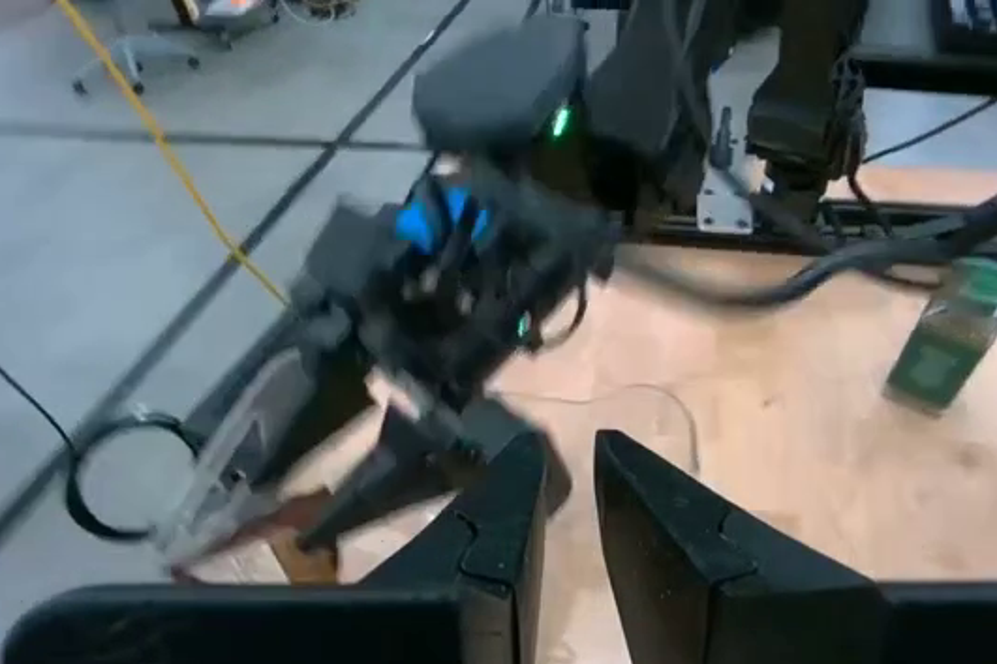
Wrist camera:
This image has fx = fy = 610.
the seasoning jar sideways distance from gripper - 27.9 centimeters to the right
